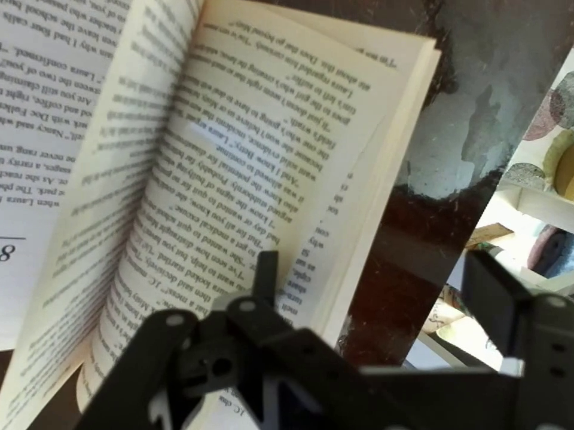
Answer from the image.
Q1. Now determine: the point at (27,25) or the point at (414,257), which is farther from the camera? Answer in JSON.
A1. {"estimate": "point at (414,257)"}

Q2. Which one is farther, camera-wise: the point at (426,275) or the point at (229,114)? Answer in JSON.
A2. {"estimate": "point at (426,275)"}

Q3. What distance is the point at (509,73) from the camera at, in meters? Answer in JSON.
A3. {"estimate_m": 0.350}

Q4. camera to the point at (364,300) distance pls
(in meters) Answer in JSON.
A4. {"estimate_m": 0.352}

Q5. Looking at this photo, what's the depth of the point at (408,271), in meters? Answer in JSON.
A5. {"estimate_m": 0.368}

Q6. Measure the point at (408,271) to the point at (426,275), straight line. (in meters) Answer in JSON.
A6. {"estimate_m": 0.026}

